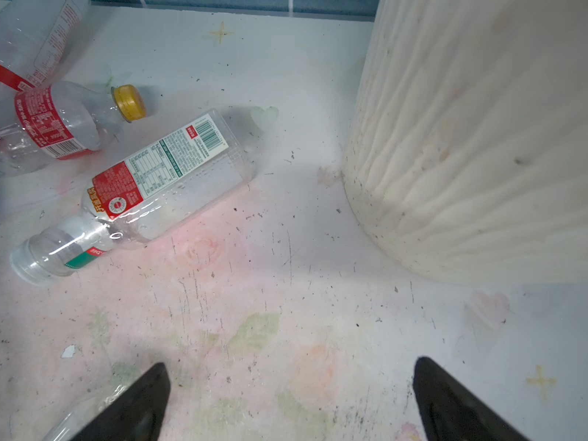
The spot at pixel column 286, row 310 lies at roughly 235 millimeters from the camera.
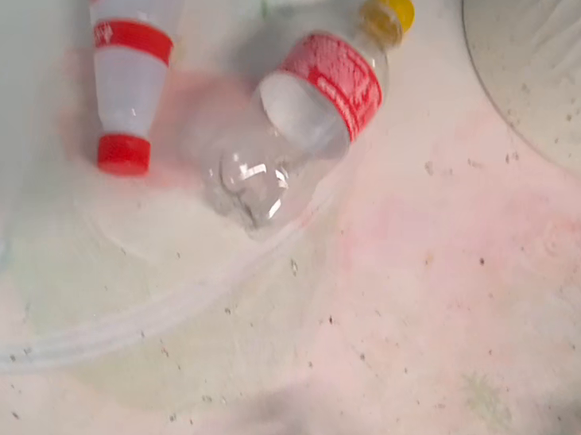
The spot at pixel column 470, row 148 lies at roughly 370 millimeters from the camera.
